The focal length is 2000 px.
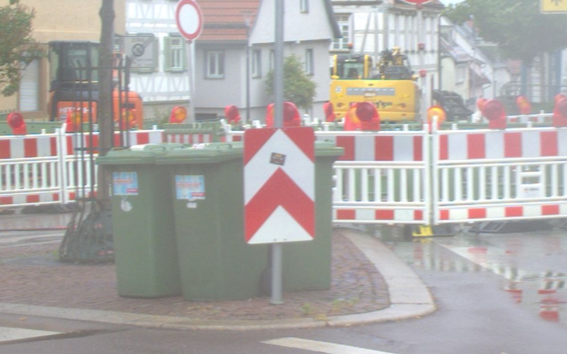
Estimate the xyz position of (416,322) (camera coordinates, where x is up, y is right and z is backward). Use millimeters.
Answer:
(-931, 852, -12892)

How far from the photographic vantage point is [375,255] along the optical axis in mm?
13045

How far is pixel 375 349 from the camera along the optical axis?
42.7 ft

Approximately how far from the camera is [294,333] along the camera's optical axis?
66.3 ft

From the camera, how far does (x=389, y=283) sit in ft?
42.6

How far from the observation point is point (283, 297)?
66.3 feet

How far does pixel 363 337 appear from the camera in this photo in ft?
41.7

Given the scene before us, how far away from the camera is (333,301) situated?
20142 millimetres

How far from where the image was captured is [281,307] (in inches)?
791

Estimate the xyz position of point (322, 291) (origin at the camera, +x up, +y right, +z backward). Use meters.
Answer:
(-1.14, 0.39, -20.17)

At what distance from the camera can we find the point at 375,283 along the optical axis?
1297 cm
